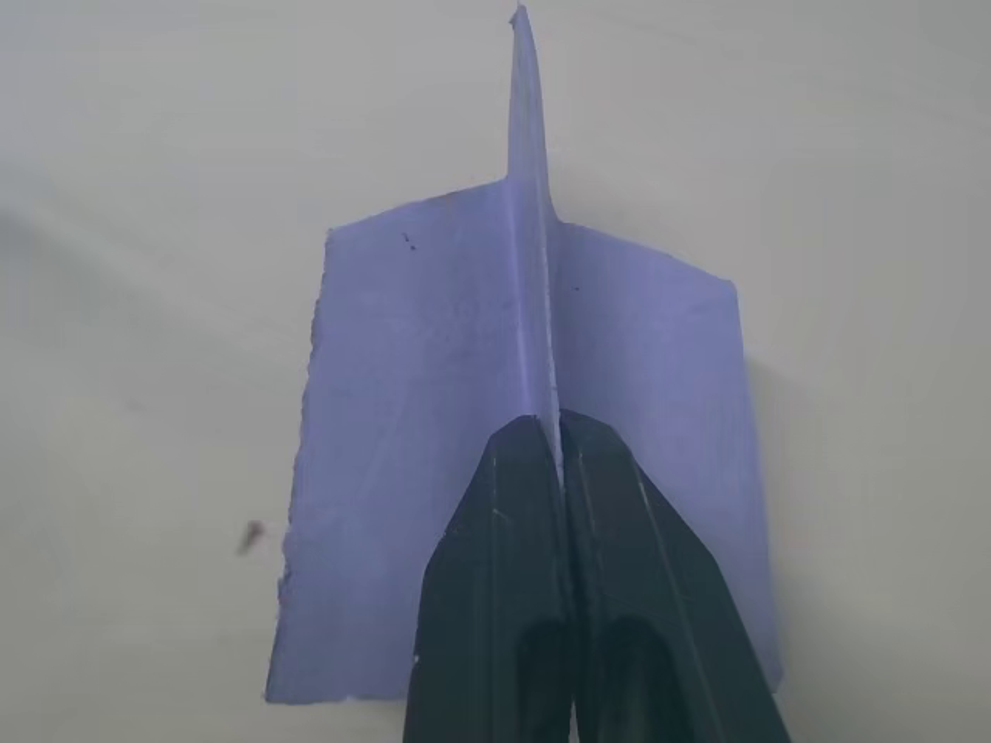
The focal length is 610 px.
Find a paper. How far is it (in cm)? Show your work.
Position in the image: (469, 308)
Edge pixels: (311, 359), (740, 343)
Span in the image = sqrt((740 - 311)**2 + (359 - 343)**2) = 429 px
Real span ~ 9.1 cm
Distance = focal length * real span / span in the image = 610 * 9.1 / 429 = 12.9 cm
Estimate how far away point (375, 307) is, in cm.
13.1
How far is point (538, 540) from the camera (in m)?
0.066
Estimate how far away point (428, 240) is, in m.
0.138
